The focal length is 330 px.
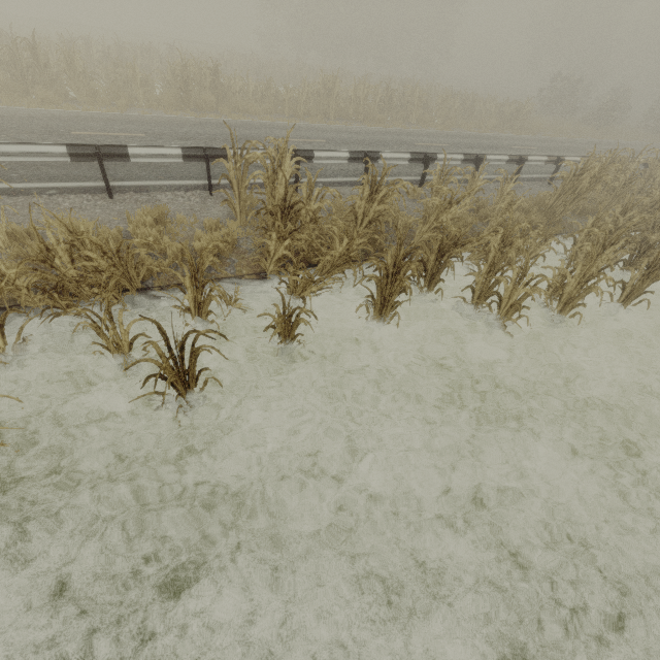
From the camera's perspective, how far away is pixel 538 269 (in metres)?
8.52

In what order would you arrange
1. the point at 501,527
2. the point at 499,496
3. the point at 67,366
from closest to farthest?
1. the point at 501,527
2. the point at 499,496
3. the point at 67,366

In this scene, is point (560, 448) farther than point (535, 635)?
Yes

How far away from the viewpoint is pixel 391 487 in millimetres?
3836

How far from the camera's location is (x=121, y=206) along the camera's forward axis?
662 cm

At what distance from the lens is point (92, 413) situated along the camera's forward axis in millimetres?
4074

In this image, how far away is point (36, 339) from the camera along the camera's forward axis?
4.49m

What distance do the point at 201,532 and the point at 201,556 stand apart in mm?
206

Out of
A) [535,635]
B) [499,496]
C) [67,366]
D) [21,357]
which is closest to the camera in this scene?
[535,635]

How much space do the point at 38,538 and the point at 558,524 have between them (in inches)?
211

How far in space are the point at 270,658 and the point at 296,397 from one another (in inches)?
102

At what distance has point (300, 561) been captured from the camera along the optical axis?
3.18 meters

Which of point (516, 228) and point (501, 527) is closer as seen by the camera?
point (501, 527)

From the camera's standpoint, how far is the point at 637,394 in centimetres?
553

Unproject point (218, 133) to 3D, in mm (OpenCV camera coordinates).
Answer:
(-3679, -6460, 10852)

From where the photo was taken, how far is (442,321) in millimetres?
6406

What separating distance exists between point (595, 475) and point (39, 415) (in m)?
7.00

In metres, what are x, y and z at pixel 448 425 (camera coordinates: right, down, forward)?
(1.64, 1.33, 4.59)

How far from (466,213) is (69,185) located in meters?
8.58

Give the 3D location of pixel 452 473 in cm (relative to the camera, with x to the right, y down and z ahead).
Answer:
(150, 177, 405)

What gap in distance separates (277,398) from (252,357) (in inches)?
34.8

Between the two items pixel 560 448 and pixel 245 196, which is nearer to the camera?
pixel 560 448

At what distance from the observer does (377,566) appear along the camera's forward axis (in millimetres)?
3230
